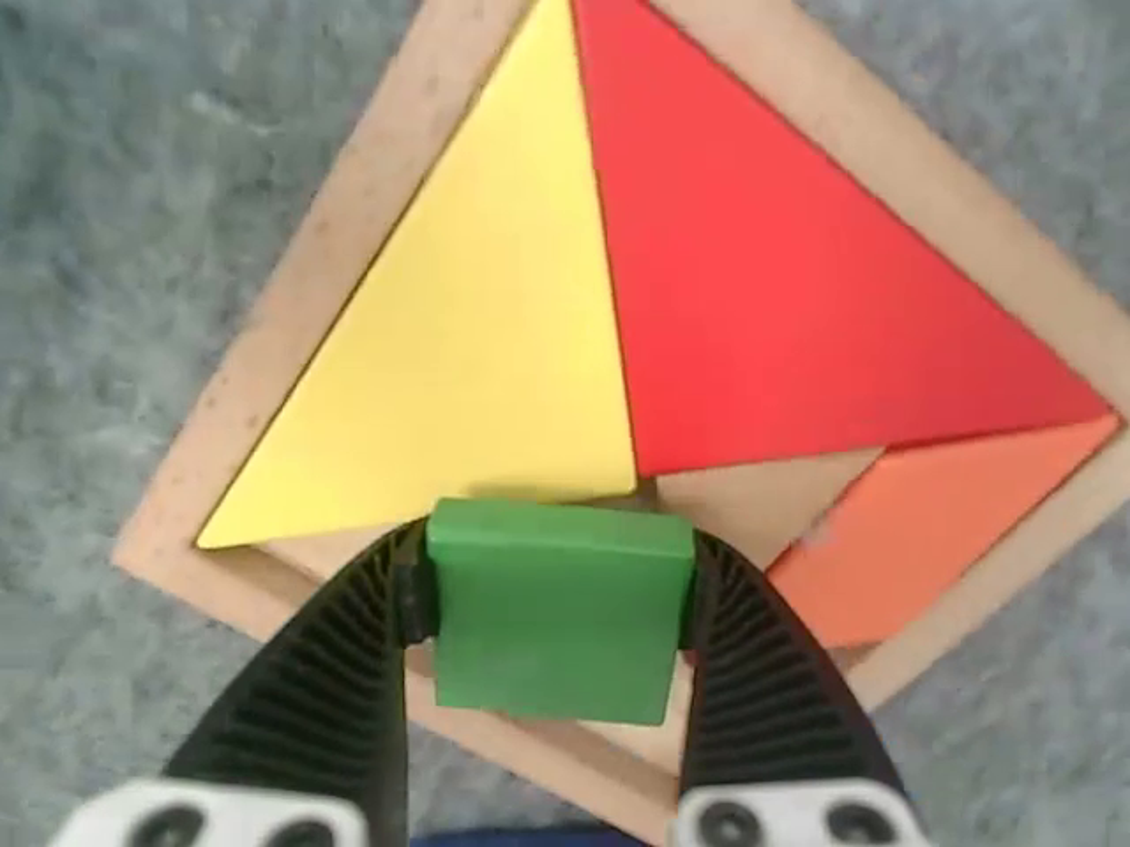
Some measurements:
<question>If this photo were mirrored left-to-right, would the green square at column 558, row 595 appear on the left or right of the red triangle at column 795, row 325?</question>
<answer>Right.</answer>
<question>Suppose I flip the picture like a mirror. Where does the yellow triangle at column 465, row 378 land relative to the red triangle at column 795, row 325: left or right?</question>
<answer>Right.</answer>
